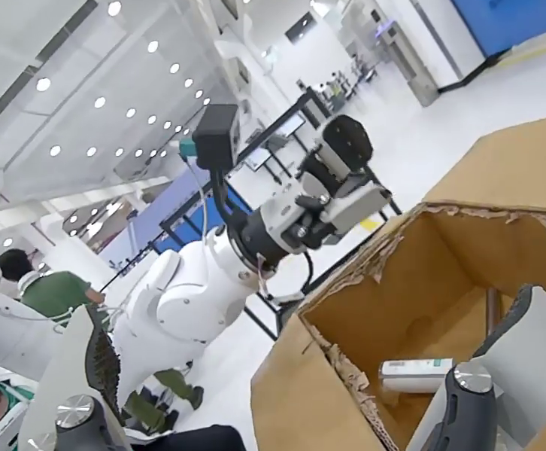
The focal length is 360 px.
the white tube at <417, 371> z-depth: 0.40 m.
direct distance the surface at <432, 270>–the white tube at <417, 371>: 0.16 m.
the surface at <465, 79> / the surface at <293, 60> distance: 2.63 m.
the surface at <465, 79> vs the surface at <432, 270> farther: The surface at <465, 79>.
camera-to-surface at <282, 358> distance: 0.42 m.
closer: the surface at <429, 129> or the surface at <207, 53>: The surface at <429, 129>.
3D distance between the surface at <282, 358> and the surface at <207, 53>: 6.74 m.
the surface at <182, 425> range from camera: 2.42 m.
